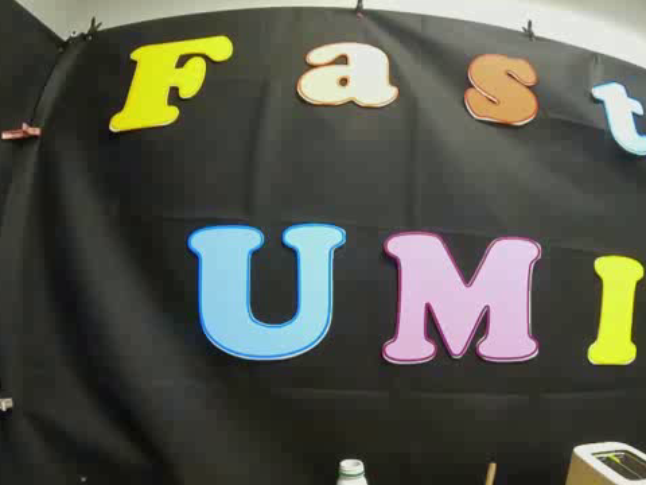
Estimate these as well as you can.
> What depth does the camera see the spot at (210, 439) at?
Around 81.2 cm.
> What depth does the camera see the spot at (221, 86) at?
Around 102.4 cm.
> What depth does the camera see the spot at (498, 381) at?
Around 82.8 cm.
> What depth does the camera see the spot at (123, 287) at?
Around 89.6 cm.
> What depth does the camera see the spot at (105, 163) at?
Around 98.7 cm.
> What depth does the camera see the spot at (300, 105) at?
Around 99.7 cm.
